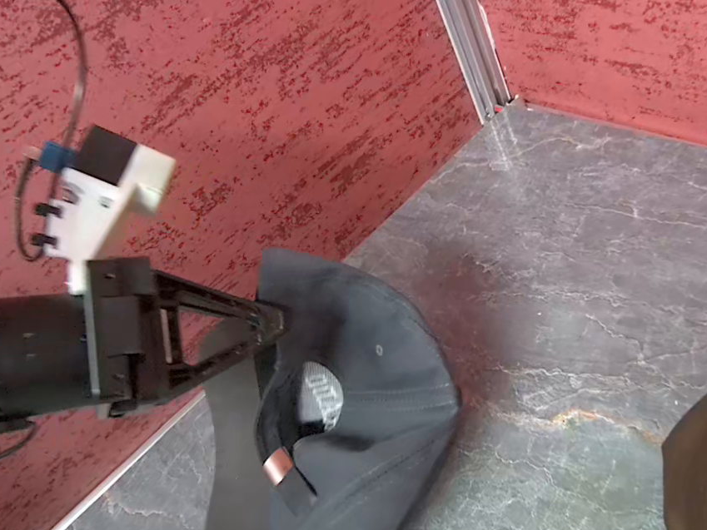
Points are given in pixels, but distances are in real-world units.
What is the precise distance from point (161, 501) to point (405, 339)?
26.6 centimetres

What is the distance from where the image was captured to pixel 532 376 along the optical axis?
397mm

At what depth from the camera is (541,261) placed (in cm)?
46.6

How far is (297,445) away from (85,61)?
13.38 inches

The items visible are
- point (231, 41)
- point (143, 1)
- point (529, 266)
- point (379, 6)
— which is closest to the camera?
point (529, 266)

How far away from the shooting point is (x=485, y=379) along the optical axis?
0.418m

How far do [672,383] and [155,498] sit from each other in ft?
1.399

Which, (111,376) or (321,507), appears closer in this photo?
(111,376)

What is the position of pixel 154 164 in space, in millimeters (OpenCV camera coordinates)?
(-108, -53, 354)

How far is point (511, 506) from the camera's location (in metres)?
0.345

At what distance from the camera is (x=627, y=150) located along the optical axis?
0.503 meters

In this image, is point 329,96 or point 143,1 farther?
point 329,96

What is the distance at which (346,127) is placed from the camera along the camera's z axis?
0.641m

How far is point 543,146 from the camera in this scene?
0.572m

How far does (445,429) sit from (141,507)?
0.294 m

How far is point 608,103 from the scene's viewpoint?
1.844 feet

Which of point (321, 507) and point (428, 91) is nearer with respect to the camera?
point (321, 507)

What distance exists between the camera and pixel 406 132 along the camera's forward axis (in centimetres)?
67.9

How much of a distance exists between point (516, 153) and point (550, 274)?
0.180m

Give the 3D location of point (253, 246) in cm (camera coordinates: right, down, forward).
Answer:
(-9.8, -1.8, 63.5)

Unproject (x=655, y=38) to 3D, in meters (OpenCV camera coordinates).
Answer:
(0.269, -0.189, 0.459)

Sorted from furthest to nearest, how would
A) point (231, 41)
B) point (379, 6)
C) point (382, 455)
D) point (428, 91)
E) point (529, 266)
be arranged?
point (428, 91) → point (379, 6) → point (231, 41) → point (529, 266) → point (382, 455)

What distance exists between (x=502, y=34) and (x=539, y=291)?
33.1cm
